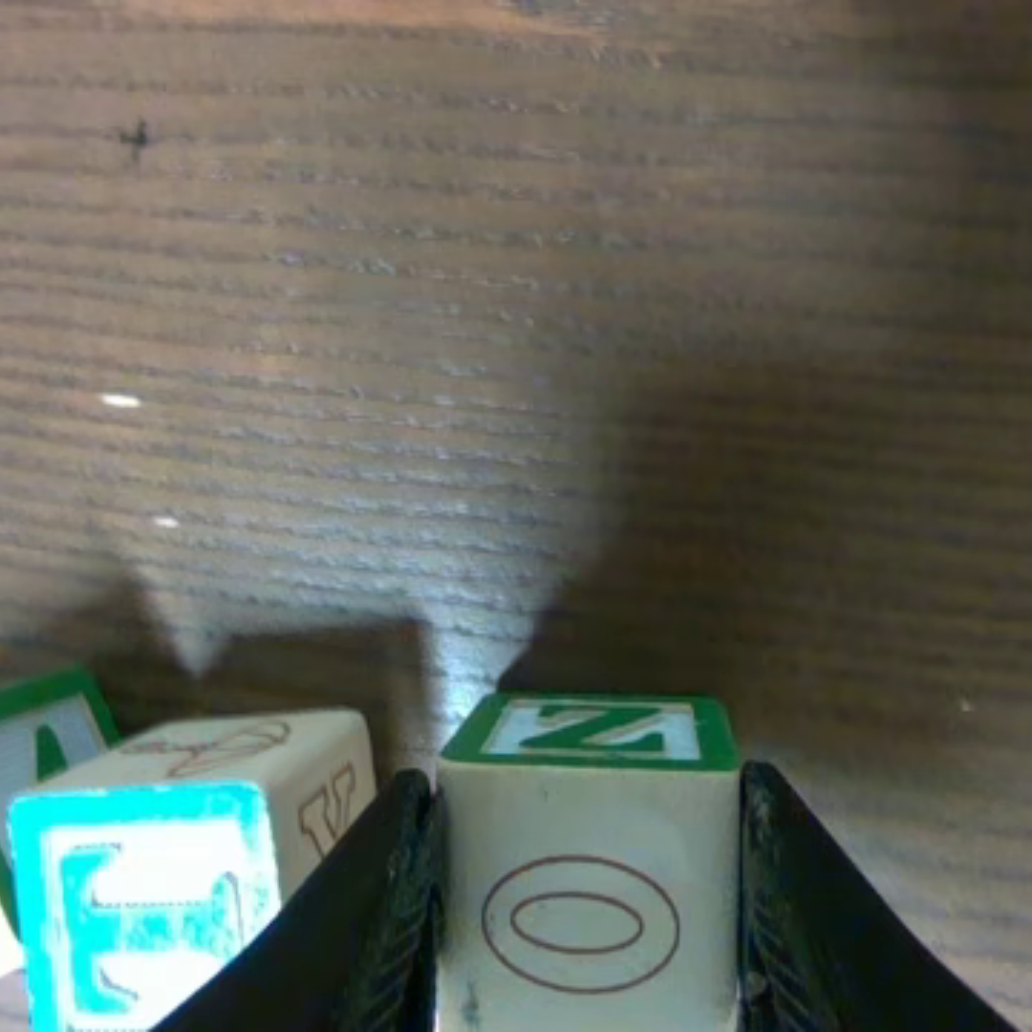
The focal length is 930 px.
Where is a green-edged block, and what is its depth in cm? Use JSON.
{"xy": [646, 732], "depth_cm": 9.5}
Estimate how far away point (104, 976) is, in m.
0.096
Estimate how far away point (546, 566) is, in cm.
12.0
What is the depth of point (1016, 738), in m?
0.113
